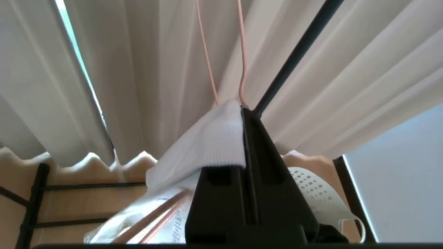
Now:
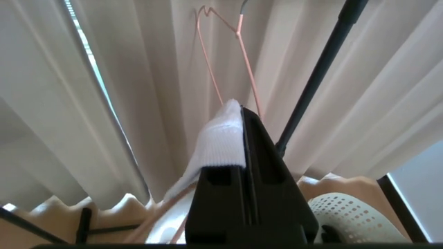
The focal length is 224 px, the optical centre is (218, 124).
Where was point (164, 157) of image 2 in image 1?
[133, 117]
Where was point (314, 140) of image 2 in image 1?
[285, 117]
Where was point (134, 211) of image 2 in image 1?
[97, 171]
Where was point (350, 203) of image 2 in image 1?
[308, 177]
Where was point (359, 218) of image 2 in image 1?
[313, 191]
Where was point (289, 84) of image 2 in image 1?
[271, 56]
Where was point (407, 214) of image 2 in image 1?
[352, 191]
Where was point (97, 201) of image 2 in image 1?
[57, 158]
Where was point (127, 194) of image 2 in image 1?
[90, 153]
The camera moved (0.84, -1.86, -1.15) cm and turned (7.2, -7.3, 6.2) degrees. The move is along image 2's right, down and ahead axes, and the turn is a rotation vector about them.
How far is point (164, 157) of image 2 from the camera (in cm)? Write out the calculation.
In image 1: (133, 117)
Lens distortion: small
Without the rotation = (133, 117) rotated by (-7.2, 7.3, -6.2) degrees = (165, 152)
Shift in y = 152 - 157 = -5 px, too small to triangulate
Depth ≈ 91.5 cm
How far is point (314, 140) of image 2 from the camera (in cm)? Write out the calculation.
In image 1: (285, 117)
Lens distortion: small
Without the rotation = (285, 117) rotated by (-7.2, 7.3, -6.2) degrees = (318, 136)
Shift in x = 318 - 314 = 4 px, too small to triangulate
Depth ≈ 90.2 cm
